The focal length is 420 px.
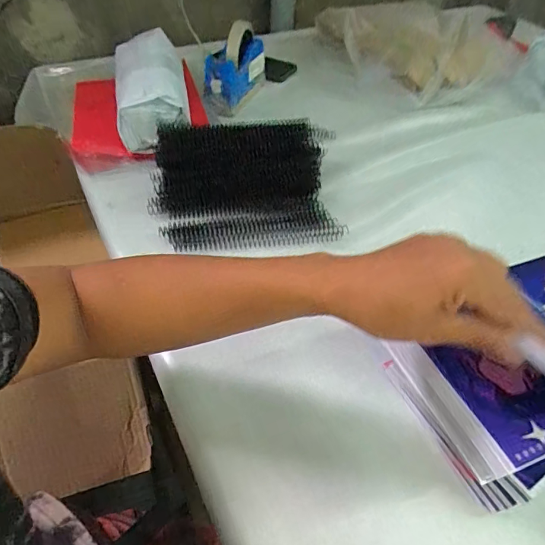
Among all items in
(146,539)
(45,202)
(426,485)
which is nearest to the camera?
(426,485)

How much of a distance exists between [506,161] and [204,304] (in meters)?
0.669

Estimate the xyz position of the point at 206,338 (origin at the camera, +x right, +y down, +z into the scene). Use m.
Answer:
(-0.051, 0.051, 0.316)

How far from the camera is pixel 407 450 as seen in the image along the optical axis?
0.373 metres

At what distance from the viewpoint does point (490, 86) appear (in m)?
0.835

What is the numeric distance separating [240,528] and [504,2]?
1707mm

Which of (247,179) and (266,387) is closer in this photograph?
(266,387)

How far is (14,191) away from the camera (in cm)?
70.2

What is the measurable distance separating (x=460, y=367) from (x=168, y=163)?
1.479ft

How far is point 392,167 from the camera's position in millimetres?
687

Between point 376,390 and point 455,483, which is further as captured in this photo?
point 376,390

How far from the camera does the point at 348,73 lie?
34.87 inches

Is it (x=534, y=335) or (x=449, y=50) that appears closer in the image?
(x=534, y=335)

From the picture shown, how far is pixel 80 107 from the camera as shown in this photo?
834mm

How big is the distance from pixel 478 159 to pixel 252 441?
0.619 m

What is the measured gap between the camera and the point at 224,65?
0.731m

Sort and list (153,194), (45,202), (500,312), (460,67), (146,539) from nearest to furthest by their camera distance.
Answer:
(500,312) → (146,539) → (153,194) → (45,202) → (460,67)

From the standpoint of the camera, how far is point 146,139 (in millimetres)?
627

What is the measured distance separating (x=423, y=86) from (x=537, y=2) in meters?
1.007

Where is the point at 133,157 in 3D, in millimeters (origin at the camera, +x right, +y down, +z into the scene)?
(-213, -175, 643)

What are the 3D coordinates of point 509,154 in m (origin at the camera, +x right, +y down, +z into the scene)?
(0.404, -0.200, 0.755)

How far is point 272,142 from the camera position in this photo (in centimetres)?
61.0

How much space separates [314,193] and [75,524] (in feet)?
1.580
